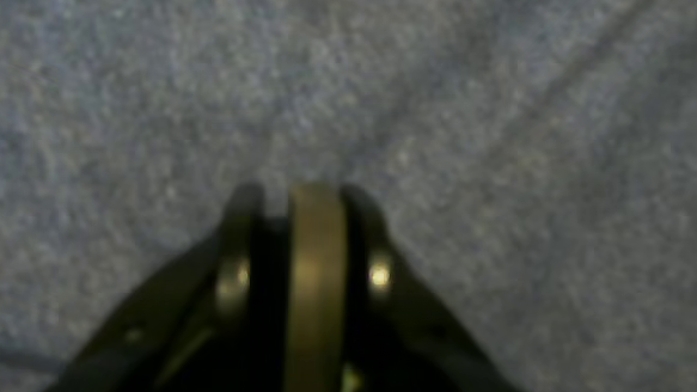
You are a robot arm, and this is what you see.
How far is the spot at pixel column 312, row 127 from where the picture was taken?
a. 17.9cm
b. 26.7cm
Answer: a.
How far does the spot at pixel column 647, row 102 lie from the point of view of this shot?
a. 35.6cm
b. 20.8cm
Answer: b.
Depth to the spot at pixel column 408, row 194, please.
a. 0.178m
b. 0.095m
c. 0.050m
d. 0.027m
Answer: a.
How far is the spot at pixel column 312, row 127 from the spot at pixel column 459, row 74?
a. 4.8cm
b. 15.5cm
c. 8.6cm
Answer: a.
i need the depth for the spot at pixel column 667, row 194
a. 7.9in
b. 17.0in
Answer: a.
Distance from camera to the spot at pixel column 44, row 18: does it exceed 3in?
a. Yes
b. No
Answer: a.
